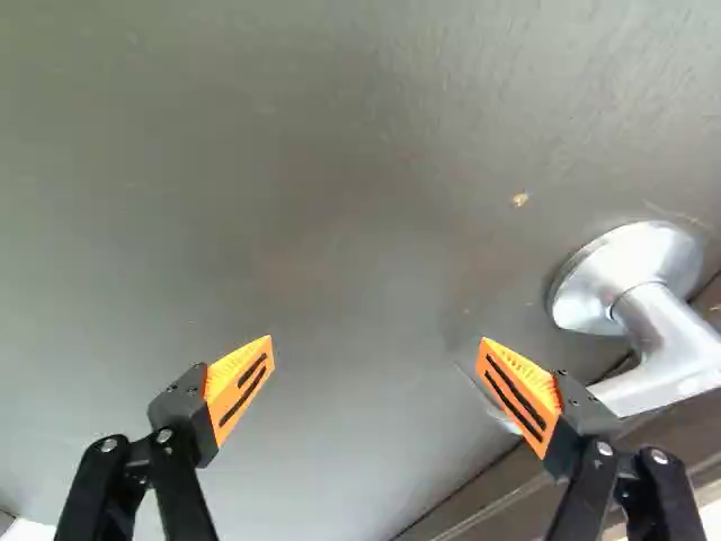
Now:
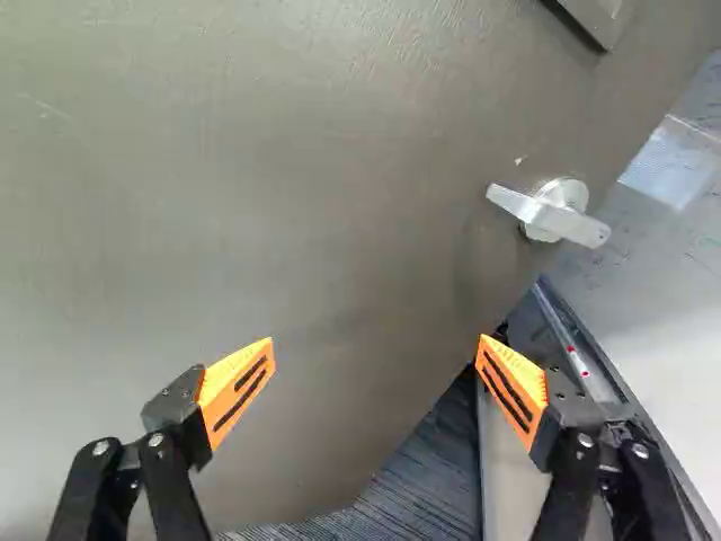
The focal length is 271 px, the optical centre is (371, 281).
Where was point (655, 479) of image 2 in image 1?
on the gripper
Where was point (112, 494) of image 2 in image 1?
on the gripper
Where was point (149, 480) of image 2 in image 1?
on the gripper
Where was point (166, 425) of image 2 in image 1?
on the gripper
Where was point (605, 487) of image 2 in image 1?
on the gripper
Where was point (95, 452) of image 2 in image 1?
on the gripper
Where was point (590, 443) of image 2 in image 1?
on the gripper
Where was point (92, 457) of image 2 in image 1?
on the gripper
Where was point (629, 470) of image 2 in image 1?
on the gripper
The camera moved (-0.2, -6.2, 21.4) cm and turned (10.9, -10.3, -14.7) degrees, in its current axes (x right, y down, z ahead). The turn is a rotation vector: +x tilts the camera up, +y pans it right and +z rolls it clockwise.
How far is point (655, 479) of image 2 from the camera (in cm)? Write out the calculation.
Same point in image 1: it moves with the camera, so can't triangulate
Depth ≈ 8.9 cm
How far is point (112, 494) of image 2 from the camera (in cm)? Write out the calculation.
Same point in image 1: it moves with the camera, so can't triangulate
Depth ≈ 8.9 cm
